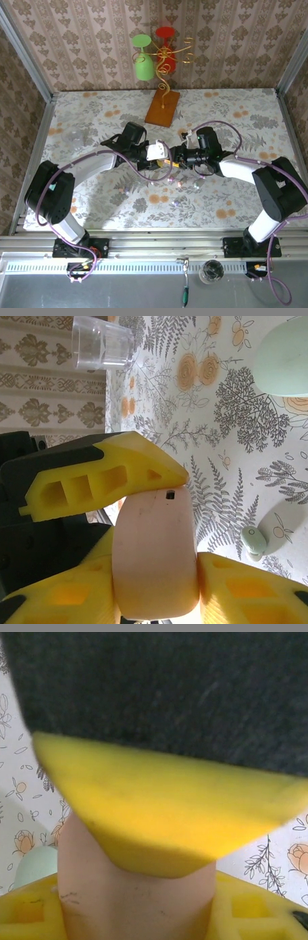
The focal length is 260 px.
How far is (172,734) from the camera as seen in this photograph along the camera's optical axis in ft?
0.100

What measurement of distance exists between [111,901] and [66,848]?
0.054 feet

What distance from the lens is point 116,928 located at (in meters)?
0.061

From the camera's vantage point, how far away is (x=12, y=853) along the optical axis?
0.201m

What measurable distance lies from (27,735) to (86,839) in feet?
0.672

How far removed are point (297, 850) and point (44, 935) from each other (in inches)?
6.51

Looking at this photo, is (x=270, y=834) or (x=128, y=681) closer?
(x=128, y=681)

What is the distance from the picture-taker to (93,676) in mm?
29

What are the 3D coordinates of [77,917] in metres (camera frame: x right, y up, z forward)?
(-0.019, -0.032, 0.063)

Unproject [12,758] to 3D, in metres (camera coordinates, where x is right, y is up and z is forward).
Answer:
(-0.127, 0.025, 0.226)

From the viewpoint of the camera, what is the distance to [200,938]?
66 mm

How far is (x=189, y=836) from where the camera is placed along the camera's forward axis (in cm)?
4.0

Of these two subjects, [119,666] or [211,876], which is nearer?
[119,666]

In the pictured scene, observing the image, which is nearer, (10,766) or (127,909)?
(127,909)

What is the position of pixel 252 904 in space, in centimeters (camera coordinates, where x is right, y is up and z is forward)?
(2.6, -3.1, 7.1)

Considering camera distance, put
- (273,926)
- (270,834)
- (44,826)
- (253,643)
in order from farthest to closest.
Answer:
1. (44,826)
2. (270,834)
3. (273,926)
4. (253,643)

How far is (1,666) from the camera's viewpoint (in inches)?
10.15

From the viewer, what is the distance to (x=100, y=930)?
62 mm

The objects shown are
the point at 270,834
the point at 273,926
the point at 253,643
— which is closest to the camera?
the point at 253,643

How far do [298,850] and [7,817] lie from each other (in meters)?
0.218

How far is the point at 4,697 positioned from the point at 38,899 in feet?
0.797

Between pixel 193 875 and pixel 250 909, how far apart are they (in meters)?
0.022

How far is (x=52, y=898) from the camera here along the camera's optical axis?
0.067 metres
